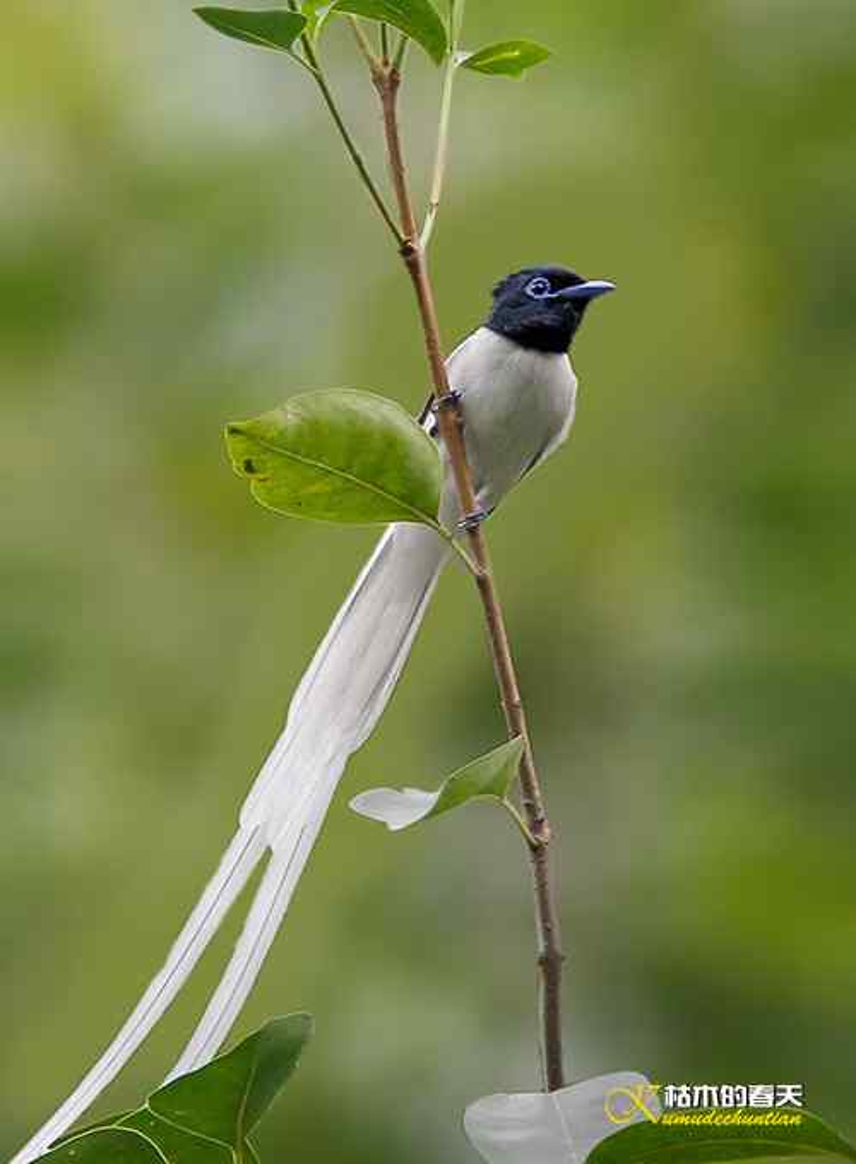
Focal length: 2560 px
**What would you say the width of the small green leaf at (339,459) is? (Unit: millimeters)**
43 millimeters, roughly.

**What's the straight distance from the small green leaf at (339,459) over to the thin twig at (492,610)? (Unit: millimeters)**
Roughly 70 millimeters in a straight line.

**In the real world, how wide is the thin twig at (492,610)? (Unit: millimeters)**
About 5 millimeters, judging by the image.

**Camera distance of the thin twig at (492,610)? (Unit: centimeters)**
That's 83.4 centimeters.

